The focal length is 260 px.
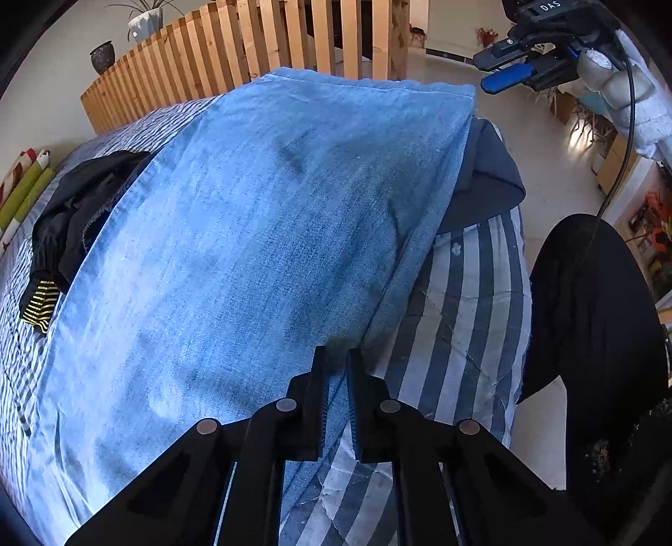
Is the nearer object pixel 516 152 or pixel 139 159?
pixel 139 159

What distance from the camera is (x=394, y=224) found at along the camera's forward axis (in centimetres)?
12.9

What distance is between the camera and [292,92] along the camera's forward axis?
17.8 centimetres

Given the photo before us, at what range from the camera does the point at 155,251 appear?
14.0 cm

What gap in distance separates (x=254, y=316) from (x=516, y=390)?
0.142 m

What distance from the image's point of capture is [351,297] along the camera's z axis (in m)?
0.122

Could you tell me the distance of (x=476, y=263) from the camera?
0.488ft

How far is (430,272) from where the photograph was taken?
15.2 centimetres

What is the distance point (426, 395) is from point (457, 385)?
0.018 meters

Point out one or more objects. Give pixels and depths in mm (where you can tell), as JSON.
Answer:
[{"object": "light blue denim pants", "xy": [261, 252], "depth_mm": 122}, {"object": "wooden slat rail", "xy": [235, 55]}, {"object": "striped bed cover", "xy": [471, 319], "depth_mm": 132}]

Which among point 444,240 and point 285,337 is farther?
point 444,240

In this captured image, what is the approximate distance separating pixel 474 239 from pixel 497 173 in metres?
0.050

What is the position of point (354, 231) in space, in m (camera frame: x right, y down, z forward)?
(0.008, -0.027, 0.124)

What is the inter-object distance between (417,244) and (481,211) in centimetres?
5.9

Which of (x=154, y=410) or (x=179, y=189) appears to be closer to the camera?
(x=154, y=410)

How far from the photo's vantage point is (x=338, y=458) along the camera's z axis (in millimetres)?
108

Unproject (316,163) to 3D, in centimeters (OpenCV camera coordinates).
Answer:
(-1.2, -6.9, 13.3)

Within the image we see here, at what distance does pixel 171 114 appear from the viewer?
15.65 inches
